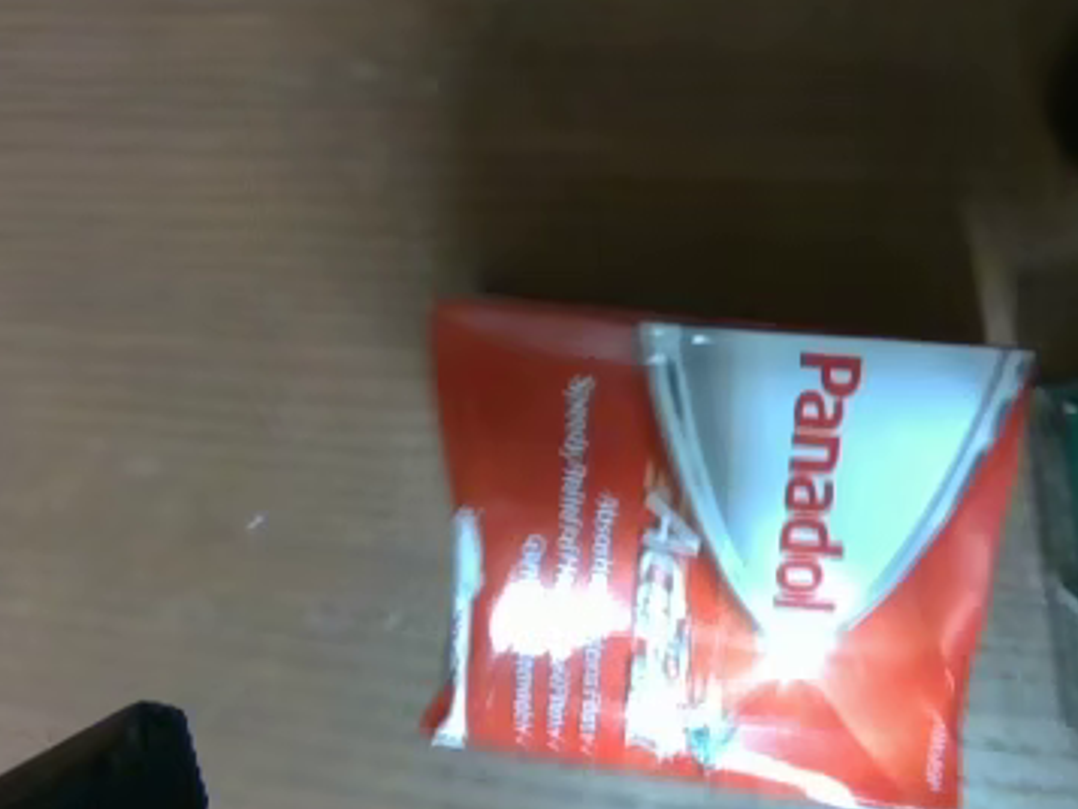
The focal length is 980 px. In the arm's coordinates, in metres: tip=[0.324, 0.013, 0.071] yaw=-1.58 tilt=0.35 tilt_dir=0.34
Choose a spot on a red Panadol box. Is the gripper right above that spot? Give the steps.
Red Panadol box: at (729, 487)
Going straight down, the gripper lands at: (671, 596)
Gap right in the image ≈ 0.008 m
Gap up in the image ≈ 0.016 m
Image right, in the arm's axes = (cos(yaw), sin(yaw)) = (cos(-1.58), sin(-1.58)) = (-0.009, -1.000)
Image up, in the arm's axes = (-sin(yaw), cos(yaw)) = (1.000, -0.009)
Move = gap right × image right + gap up × image up = 0.008 × (-0.009, -1.000) + 0.016 × (1.000, -0.009) = (0.016, -0.008) m
Target = tip + move = (0.324, 0.013) + (0.016, -0.008) = (0.340, 0.005) m
Distance to move = √(0.016² + (-0.008)²) = 0.018 m
Lined up (within 0.02 m)? 0.018 < 0.02, so yes
